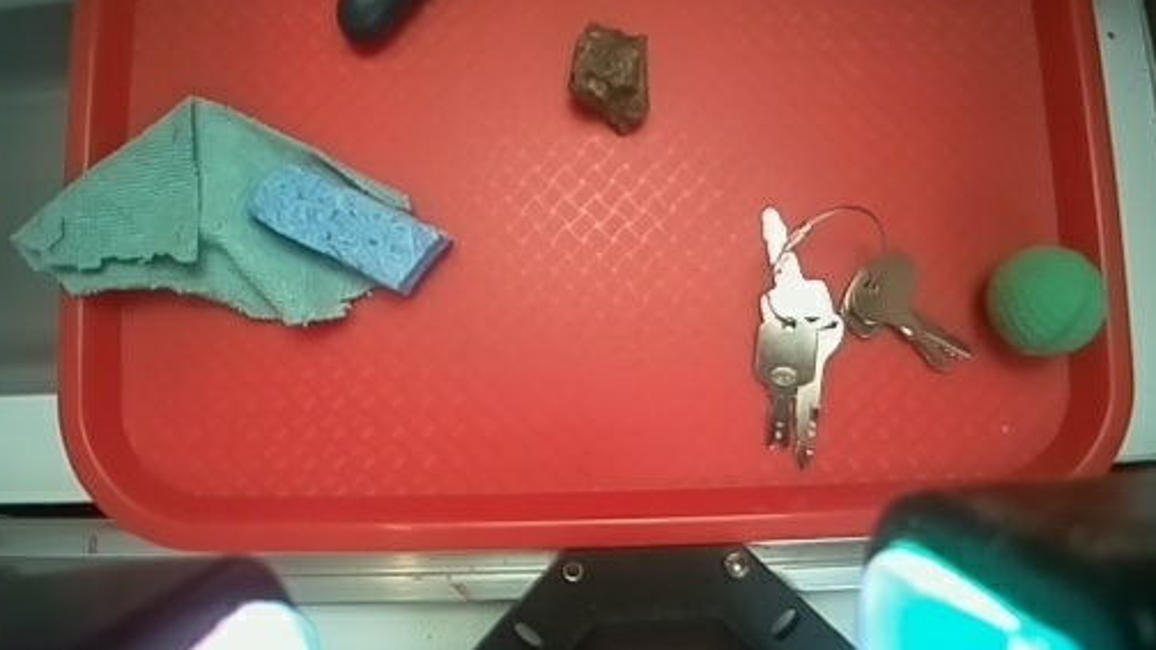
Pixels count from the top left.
Check whether the brown chunk located at <610, 67> measures more than 1 cm from side to side. Reply YES or NO.
Answer:
YES
Guess how far the brown chunk located at <610, 67> is from the lens. I need it in centimeters. Number only.
Answer:
28.1
